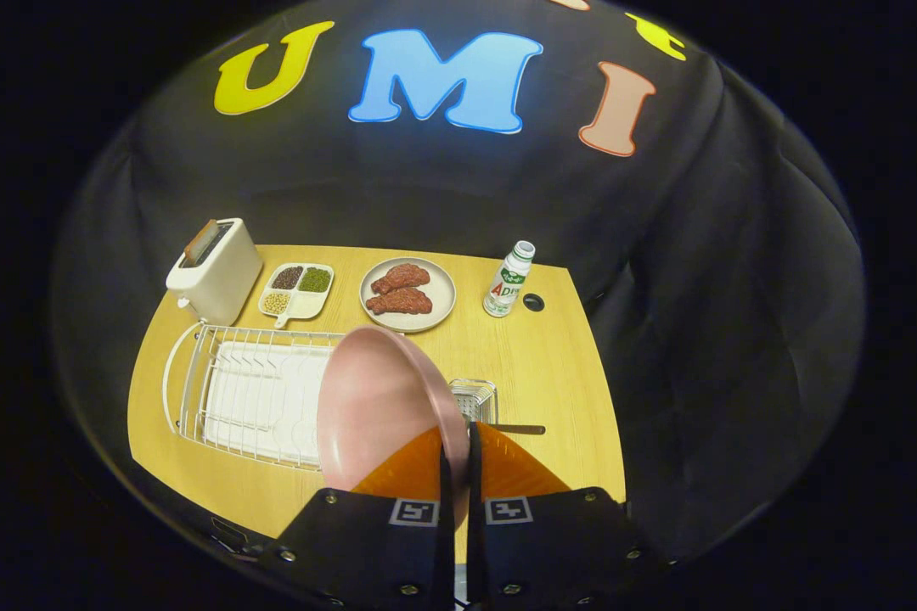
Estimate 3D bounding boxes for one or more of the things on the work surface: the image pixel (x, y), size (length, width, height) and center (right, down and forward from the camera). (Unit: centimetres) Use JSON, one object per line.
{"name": "white bottle", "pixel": [507, 283], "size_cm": [5.0, 4.3, 19.6], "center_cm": [8.8, -4.4, 52.7]}
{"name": "white round plate", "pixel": [441, 289], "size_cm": [19.8, 18.8, 2.4], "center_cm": [-10.2, -3.1, 58.9]}

